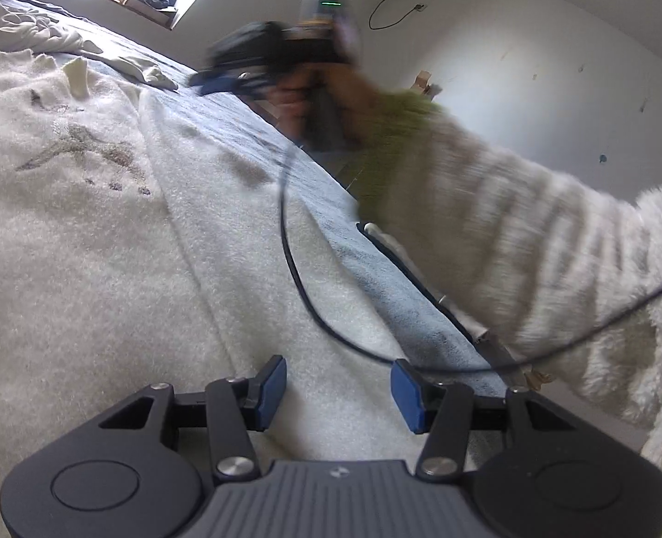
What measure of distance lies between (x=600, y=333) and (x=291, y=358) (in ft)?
0.702

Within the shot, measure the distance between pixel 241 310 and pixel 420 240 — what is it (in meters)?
0.161

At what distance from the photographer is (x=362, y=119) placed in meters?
0.291

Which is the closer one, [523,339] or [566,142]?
[523,339]

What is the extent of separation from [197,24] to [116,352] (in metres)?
2.305

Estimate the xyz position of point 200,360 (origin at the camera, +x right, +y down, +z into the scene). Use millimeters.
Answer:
(-53, 37, 129)

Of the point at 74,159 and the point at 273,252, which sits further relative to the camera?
the point at 273,252

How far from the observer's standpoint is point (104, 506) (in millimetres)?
40

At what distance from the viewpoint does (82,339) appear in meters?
0.094

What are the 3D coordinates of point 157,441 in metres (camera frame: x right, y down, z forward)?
(-0.038, 0.037, 0.061)

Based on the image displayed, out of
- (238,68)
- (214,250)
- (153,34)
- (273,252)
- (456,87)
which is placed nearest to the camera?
(214,250)

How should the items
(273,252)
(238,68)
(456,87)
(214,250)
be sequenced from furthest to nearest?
(456,87)
(238,68)
(273,252)
(214,250)

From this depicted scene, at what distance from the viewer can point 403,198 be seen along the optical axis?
0.268 metres

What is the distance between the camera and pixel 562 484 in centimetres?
4.5

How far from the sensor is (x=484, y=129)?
5.886 ft

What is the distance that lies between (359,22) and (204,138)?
2.665 meters

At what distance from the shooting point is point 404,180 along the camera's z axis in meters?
0.266

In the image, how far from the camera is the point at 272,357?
0.143 meters

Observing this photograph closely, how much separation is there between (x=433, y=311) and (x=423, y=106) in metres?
0.289

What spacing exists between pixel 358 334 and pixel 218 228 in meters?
0.114

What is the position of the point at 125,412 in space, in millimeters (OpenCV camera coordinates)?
(-55, 37, 73)

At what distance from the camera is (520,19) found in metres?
1.663

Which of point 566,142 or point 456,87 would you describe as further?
point 456,87
